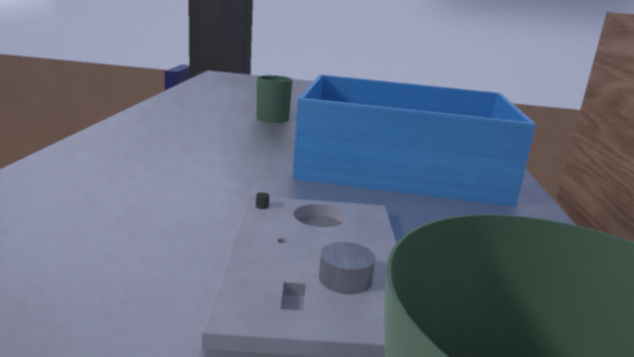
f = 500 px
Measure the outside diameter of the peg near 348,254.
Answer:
4 centimetres
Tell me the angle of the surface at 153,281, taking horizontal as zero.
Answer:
0 degrees
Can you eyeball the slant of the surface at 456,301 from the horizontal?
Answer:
79 degrees
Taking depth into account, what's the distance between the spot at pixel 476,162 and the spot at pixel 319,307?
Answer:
27 centimetres
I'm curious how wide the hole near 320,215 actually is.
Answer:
5 centimetres
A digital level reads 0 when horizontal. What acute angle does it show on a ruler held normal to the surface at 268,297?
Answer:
90 degrees
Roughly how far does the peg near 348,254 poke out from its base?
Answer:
2 centimetres
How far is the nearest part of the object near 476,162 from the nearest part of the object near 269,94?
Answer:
8 centimetres
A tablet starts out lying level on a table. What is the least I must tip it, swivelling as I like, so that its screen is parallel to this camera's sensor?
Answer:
69 degrees
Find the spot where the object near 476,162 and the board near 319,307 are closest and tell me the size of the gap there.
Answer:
7 centimetres
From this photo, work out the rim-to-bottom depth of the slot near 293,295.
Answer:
1 centimetre
